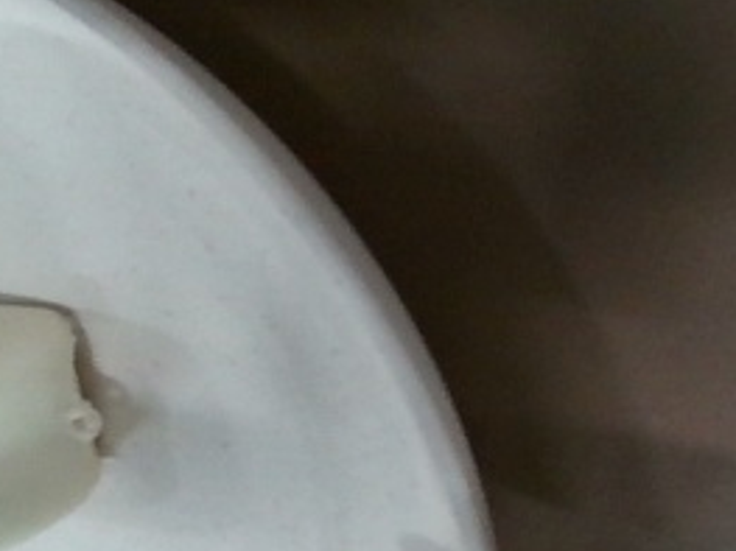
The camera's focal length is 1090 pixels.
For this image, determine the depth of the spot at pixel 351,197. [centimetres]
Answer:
15.7 centimetres
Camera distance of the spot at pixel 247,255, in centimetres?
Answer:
16.0 centimetres
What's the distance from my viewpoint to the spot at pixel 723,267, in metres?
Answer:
0.135 metres
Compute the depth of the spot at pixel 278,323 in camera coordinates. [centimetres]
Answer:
16.3 centimetres
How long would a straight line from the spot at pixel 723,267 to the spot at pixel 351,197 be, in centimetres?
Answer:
5.4 centimetres
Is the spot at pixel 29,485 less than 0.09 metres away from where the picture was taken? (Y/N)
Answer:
N
